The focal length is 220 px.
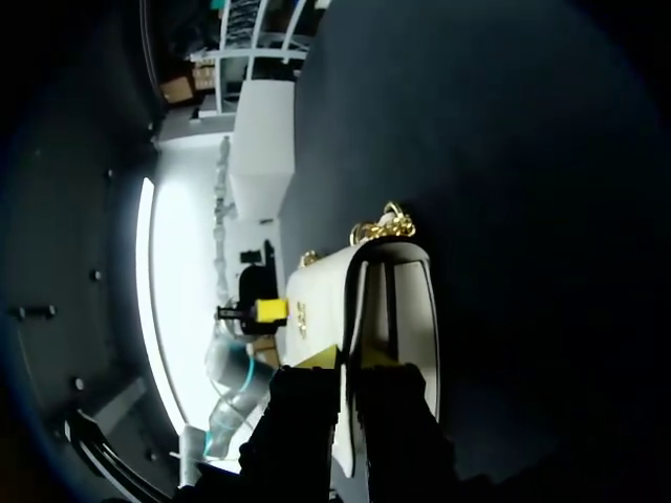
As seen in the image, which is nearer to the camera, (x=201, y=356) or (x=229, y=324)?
(x=229, y=324)

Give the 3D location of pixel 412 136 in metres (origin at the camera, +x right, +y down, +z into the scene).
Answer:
(0.041, -0.077, 0.119)

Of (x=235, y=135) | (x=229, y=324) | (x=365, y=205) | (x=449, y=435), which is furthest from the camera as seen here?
(x=235, y=135)

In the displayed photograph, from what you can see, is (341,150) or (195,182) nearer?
(341,150)

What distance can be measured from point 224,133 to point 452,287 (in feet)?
12.007

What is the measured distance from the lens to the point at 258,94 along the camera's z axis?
1.360 ft

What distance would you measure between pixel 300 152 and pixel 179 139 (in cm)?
349.3

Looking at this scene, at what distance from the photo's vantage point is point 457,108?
8.3 centimetres

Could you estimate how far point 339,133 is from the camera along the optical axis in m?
0.221

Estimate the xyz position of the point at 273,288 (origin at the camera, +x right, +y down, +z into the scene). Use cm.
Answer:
(-12.0, 4.5, 35.0)

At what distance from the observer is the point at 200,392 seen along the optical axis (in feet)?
6.958

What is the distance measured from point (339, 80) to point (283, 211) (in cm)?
45.3

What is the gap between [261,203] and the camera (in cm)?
60.8

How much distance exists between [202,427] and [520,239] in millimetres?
3725

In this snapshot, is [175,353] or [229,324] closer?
[229,324]

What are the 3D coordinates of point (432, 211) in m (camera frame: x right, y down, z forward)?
(0.047, -0.027, 0.114)

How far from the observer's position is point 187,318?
2.245 m

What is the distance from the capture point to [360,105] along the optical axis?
6.77 inches

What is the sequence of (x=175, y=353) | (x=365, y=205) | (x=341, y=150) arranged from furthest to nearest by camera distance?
(x=175, y=353), (x=341, y=150), (x=365, y=205)

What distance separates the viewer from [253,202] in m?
0.586

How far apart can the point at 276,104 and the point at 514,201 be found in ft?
1.874

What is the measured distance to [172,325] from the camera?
2149mm

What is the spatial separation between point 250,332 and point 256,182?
33.4cm
